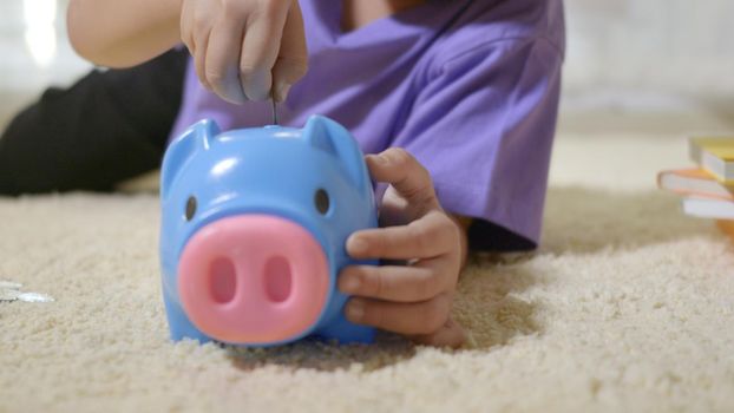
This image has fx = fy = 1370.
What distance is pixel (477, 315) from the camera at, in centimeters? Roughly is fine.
Approximately 68 centimeters
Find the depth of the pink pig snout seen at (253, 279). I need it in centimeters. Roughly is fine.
Approximately 57 centimeters
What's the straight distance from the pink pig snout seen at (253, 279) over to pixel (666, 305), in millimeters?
Approximately 239 millimeters
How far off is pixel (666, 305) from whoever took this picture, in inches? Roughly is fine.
Approximately 28 inches
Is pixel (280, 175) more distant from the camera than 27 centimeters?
Yes
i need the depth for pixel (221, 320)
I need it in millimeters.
Approximately 579 millimeters
